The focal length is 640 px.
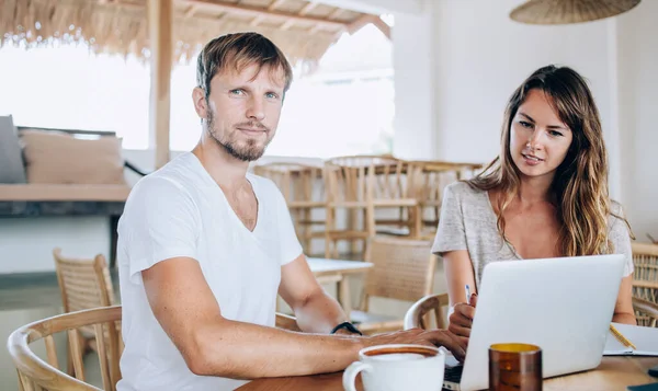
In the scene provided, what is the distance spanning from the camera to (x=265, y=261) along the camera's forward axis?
1.29 m

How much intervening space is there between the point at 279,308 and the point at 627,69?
3.58m

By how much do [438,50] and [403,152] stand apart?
1212mm

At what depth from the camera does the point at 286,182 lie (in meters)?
5.88

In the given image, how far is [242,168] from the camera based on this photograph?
1.34m

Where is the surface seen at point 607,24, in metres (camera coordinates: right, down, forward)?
(2.33, -1.43, 5.38)

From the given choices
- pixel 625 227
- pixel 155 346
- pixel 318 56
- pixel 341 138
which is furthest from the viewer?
pixel 341 138

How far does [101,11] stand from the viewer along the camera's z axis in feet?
20.5

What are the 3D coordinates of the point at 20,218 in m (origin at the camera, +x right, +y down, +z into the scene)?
(-2.40, 0.18, 5.00)

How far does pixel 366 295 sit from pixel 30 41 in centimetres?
439

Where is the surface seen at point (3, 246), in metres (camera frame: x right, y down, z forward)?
(-2.50, 0.40, 4.95)

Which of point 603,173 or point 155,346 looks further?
point 603,173

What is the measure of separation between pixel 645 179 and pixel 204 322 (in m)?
4.81

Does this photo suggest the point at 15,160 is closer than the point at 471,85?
Yes

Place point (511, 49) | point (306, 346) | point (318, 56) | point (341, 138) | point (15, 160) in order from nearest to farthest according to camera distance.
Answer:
point (306, 346) → point (15, 160) → point (511, 49) → point (318, 56) → point (341, 138)

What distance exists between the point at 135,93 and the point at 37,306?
3478 millimetres

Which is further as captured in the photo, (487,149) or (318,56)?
(318,56)

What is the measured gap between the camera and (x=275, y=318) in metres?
1.44

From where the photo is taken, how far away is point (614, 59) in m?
5.21

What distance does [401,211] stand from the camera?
636 centimetres

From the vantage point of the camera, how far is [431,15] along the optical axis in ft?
23.8

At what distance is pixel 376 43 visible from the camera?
37.7ft

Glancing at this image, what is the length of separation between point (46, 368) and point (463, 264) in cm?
105
